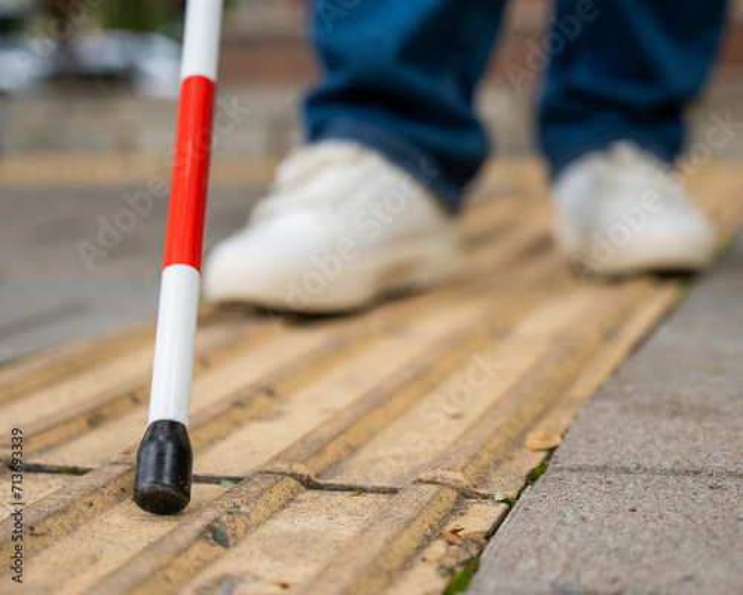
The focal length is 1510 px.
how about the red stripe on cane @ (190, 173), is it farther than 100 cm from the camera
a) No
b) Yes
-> a
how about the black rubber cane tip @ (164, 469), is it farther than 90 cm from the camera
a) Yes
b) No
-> b
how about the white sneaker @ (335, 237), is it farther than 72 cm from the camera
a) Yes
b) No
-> a
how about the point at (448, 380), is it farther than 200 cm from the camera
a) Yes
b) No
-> b
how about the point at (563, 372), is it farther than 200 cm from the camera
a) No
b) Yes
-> a
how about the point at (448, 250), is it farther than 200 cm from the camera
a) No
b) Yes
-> a
